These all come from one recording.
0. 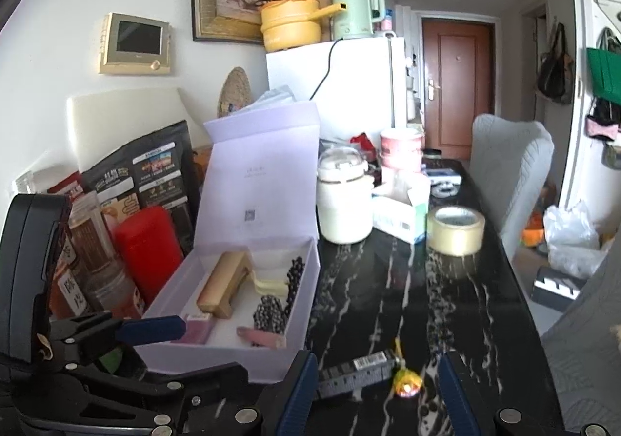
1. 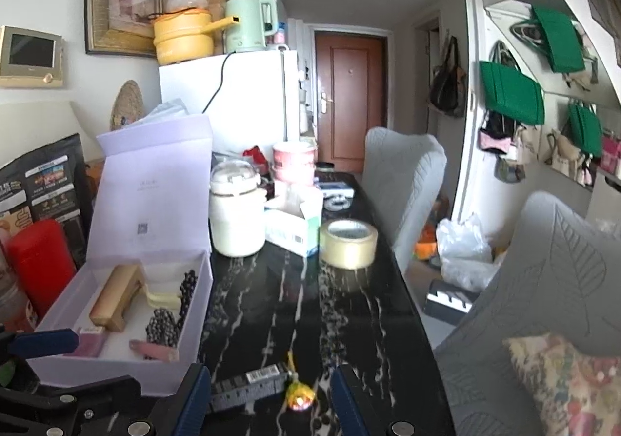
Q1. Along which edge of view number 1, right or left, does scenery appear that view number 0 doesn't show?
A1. Right.

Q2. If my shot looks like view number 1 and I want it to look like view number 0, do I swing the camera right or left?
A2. Left.

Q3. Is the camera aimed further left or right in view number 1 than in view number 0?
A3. Right.

